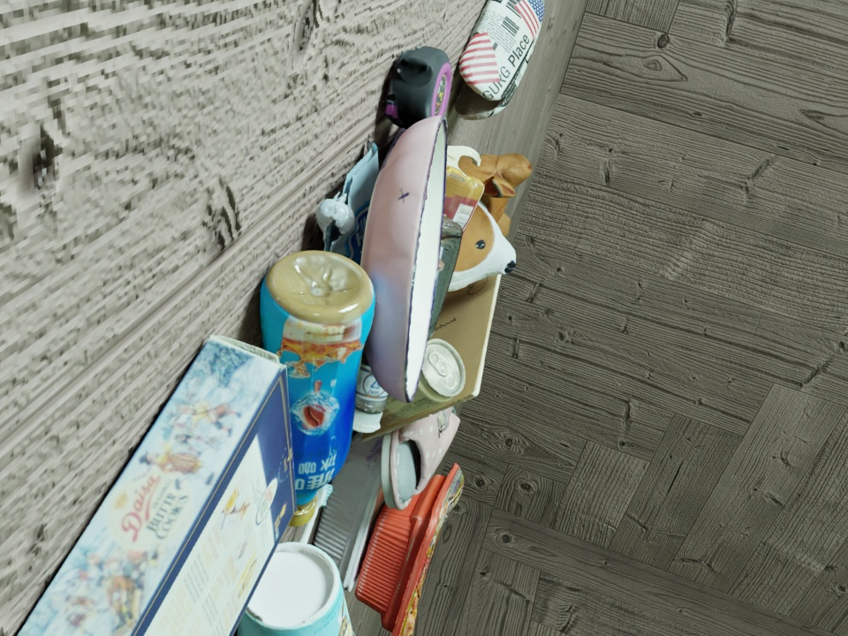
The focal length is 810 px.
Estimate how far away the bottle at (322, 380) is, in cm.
51.8
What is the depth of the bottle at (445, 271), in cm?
68.6
